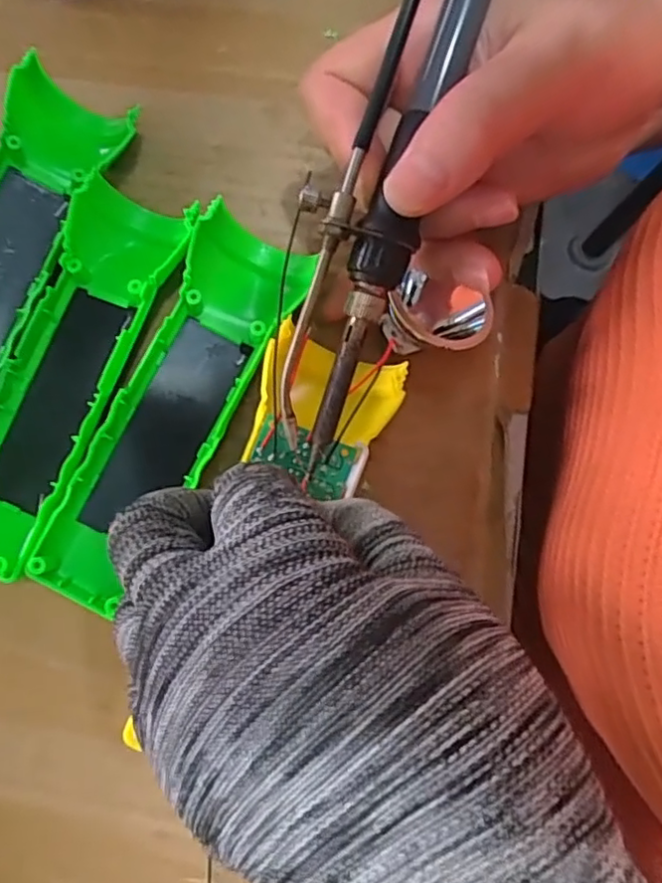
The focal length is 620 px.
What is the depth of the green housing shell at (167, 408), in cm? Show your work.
Endpoints: (254, 235), (71, 601)
Physical span ≈ 16.1 cm
Span in pixels = √((254 − 71)² + (601 − 235)²) = 409 px
Distance from the camera = focal length × physical span / span in pixels = 620 × 16.1 / 409 = 24.4 cm
